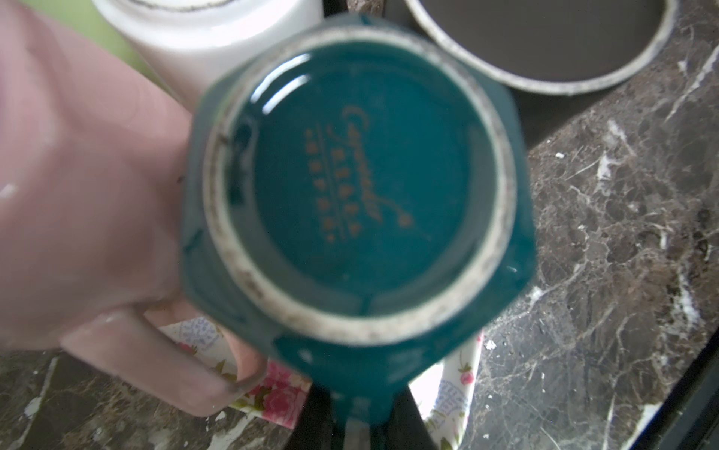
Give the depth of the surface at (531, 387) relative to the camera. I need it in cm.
That's 14.3 cm.
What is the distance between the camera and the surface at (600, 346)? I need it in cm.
It's about 14.8 cm away.
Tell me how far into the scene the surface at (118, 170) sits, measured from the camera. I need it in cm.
About 5.7 cm.
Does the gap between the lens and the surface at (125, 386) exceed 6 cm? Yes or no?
Yes.
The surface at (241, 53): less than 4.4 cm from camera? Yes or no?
No.
